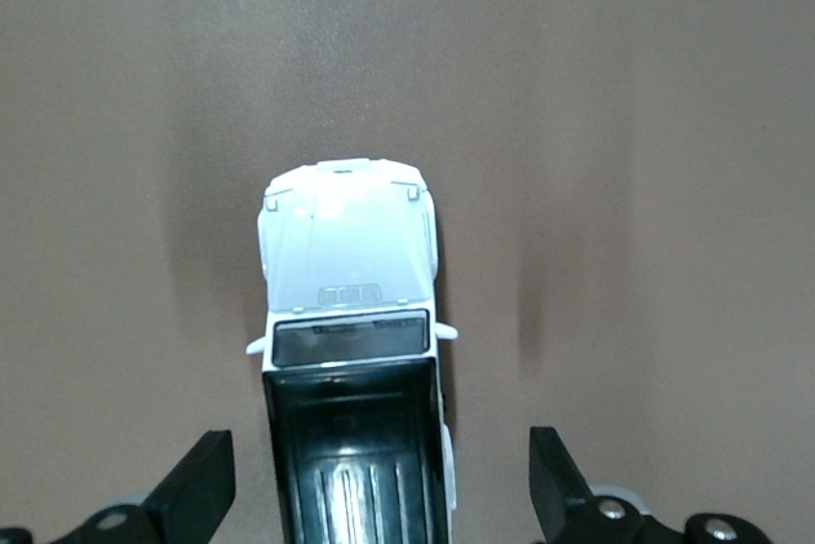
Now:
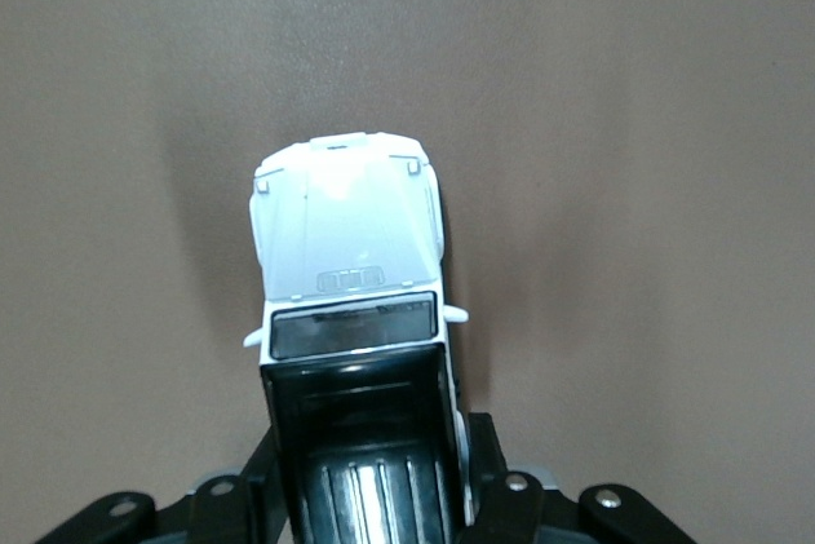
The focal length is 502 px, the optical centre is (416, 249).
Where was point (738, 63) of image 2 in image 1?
[730, 128]
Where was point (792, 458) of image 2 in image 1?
[778, 496]
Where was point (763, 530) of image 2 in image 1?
out of view
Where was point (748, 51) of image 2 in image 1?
[740, 117]
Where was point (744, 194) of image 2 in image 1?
[735, 248]
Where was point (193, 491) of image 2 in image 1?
on the gripper
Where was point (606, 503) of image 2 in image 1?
on the gripper
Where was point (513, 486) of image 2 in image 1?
on the gripper
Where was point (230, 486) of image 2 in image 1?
on the gripper
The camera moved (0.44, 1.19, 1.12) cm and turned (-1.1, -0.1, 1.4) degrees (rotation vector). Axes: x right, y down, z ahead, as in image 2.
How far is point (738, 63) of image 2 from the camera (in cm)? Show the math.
Match in image 1: (730, 128)
Lens distortion: small
Without the rotation = (730, 128) rotated by (1.1, 0.1, -1.4) degrees = (730, 110)
Parallax in y = 110 - 63 = 47 px
Pixels from centre = 110 - 249 = -139 px
Depth = (focal length * move down - pixels from centre * move ahead) / parallax = (502 * 1.19 - (-139) * 1.12) / 47 = (597.38 - (-155.68)) / 47 = 753.06 / 47 = 16.0 cm
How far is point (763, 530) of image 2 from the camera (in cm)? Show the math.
Match in image 1: out of view, so can't triangulate
Estimated depth ≈ 18.1 cm
